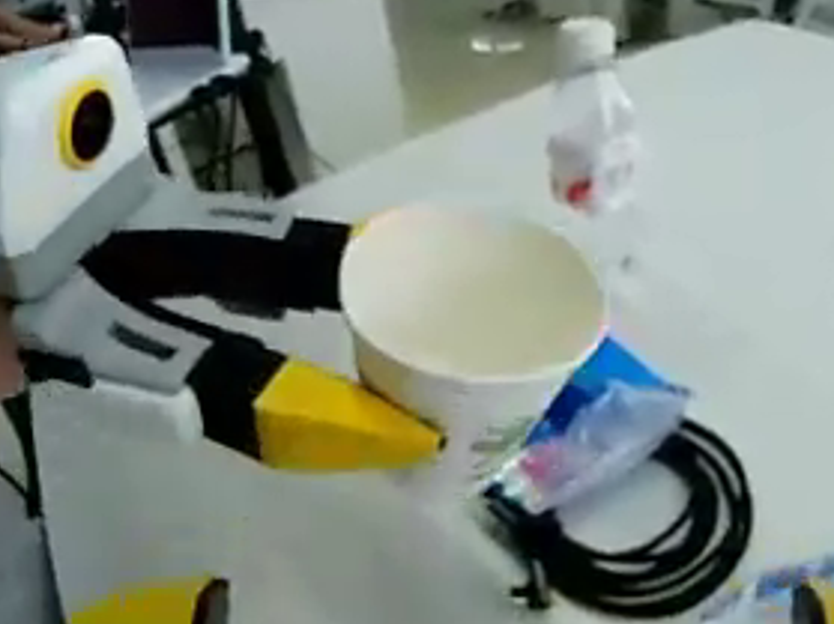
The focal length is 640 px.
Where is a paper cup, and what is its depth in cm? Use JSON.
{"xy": [470, 309], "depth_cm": 18.0}
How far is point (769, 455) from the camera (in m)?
0.299
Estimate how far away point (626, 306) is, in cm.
41.0
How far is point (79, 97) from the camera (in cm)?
14.5
